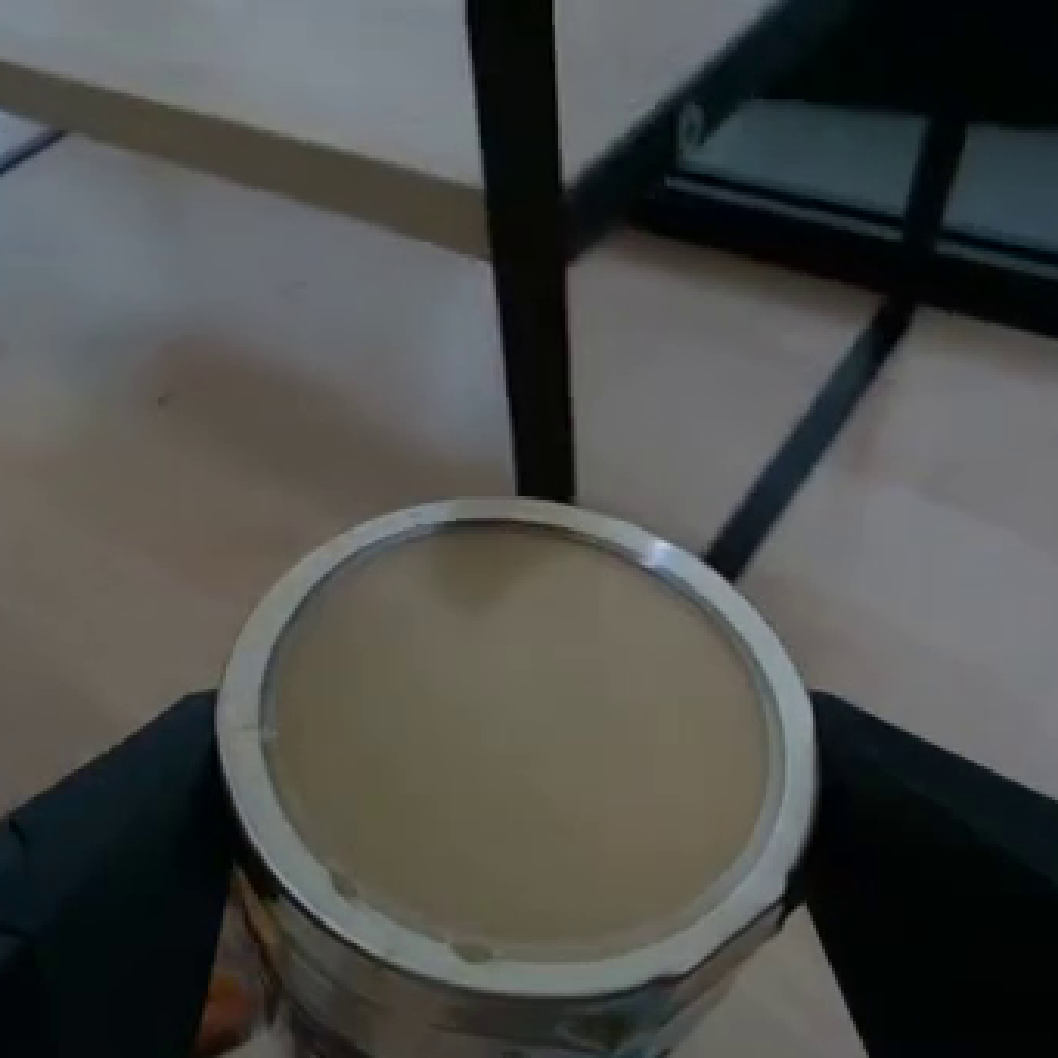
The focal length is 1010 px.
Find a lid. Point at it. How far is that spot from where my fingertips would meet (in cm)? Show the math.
Where the fingertips would meet: pixel (514, 735), depth: about 10.9 cm
Lid: pixel (519, 718), depth: about 9.5 cm
Ahead = object depth - fingertip depth = 9.5 - 10.9 = -1.4 cm
Right of the fingertips: about -0.1 cm
Down from the fingertips: about -0.4 cm
Straight-line distance = sqrt(ahead^2 + right^2 + down^2) = sqrt((-1.4)^2 + (-0.1)^2 + (-0.4)^2) = 1.5 cm
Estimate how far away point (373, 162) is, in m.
0.146
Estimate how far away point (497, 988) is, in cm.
7.8
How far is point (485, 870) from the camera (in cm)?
8.6
